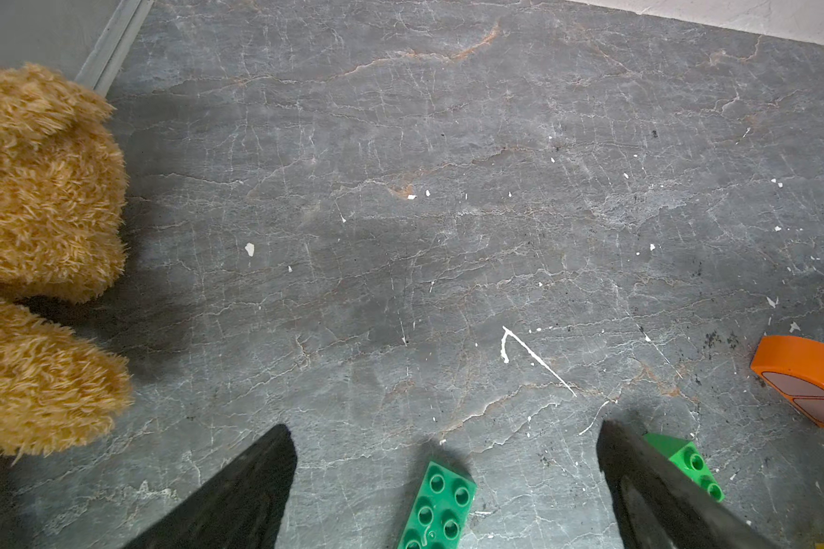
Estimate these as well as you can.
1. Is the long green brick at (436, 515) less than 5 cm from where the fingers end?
no
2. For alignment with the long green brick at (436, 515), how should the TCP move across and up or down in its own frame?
0.7 cm to the left; 11.4 cm down
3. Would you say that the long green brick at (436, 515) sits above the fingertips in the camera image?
no
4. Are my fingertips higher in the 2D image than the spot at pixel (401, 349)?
no
